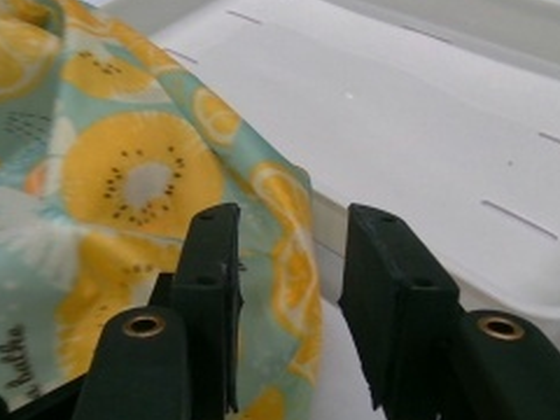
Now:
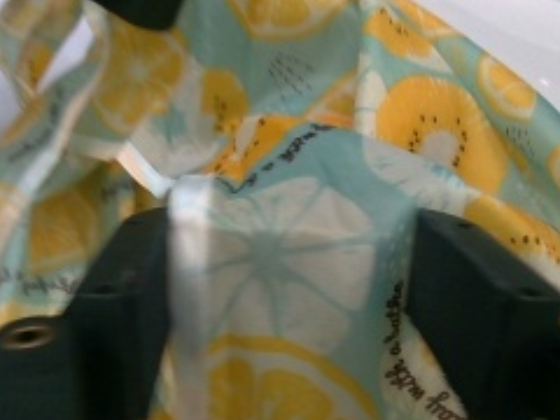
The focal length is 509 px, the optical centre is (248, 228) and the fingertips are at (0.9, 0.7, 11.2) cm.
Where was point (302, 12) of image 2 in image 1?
[16, 69]
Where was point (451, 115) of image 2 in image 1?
[162, 145]
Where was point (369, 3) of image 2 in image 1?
[69, 48]
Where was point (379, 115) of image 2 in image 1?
[67, 160]
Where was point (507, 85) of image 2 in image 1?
[215, 113]
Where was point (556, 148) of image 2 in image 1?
[253, 169]
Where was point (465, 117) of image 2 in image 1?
[180, 144]
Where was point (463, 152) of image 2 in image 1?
[178, 179]
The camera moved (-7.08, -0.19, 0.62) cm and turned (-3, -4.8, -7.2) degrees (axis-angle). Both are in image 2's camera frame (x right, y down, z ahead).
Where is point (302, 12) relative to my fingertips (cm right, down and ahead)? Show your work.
In image 1: (16, 69)
Lens distortion: small
Without the rotation = (16, 69) rotated by (3, 4.8, 7.2) degrees = (85, 20)
Parallax in x = 85 - 302 = -217 px
Pixels from centre = 85 - 248 = -163 px
Depth = (focal length · move right - pixels from centre · move ahead) / parallax = (509 · (-7.08) - (-163) · 0.62) / (-217) = (-3603.72 - (-101.06)) / (-217) = -3502.66 / (-217) = 16.1 cm
Right of the camera = (x - centre x) · depth / focal length = (302 - 248) · 16.1 / 509 = 1.7 cm
Down from the camera = (y - centre y) · depth / focal length = (12 - 228) · 16.1 / 509 = -6.8 cm
From the fingertips = (right, down, depth) - fingertips = (1.7, -6.8, 16.1) - (0.9, 0.7, 11.2) = (0.8, -7.5, 4.9) cm
Is that point where the fingertips would close? no
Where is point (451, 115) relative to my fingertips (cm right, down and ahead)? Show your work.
In image 1: (162, 145)
Lens distortion: small
Without the rotation = (162, 145) rotated by (3, 4.8, 7.2) degrees = (217, 111)
Parallax in x = 217 - 451 = -234 px
Pixels from centre = 217 - 248 = -31 px
Depth = (focal length · move right - pixels from centre · move ahead) / parallax = (509 · (-7.08) - (-31) · 0.62) / (-234) = (-3603.72 - (-19.22)) / (-234) = -3584.5 / (-234) = 15.3 cm
Right of the camera = (x - centre x) · depth / focal length = (451 - 248) · 15.3 / 509 = 6.1 cm
Down from the camera = (y - centre y) · depth / focal length = (115 - 228) · 15.3 / 509 = -3.4 cm
From the fingertips = (right, down, depth) - fingertips = (6.1, -3.4, 15.3) - (0.9, 0.7, 11.2) = (5.2, -4.1, 4.1) cm
Is that point where the fingertips would close? no
